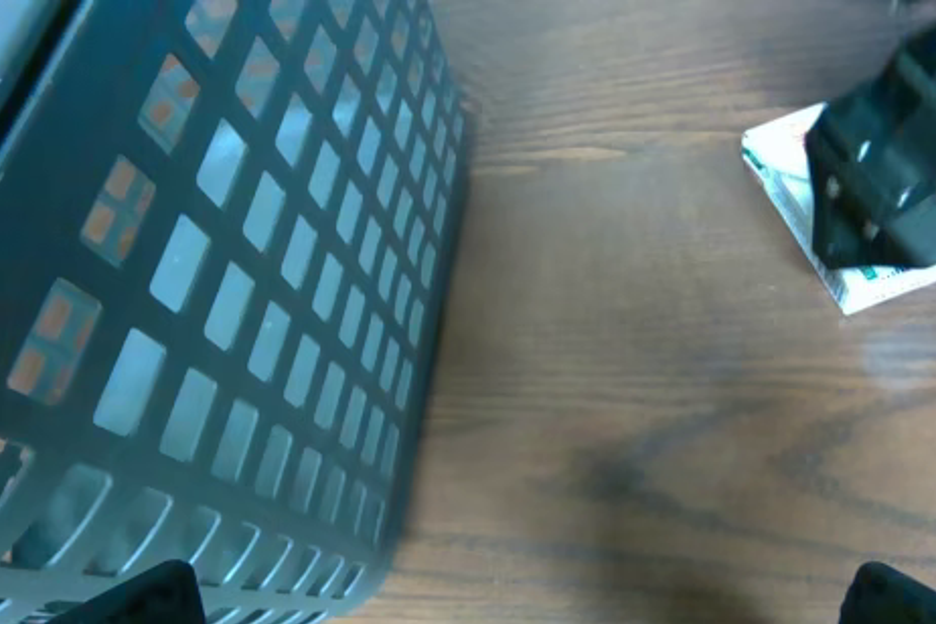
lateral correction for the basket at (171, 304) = Left
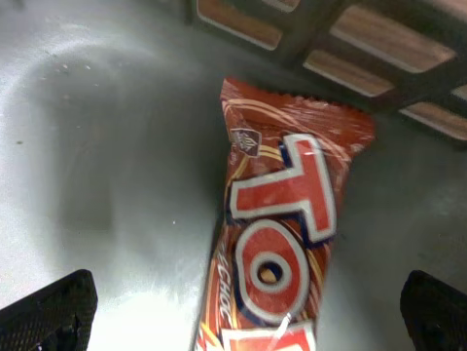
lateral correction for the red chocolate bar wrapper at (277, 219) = Right
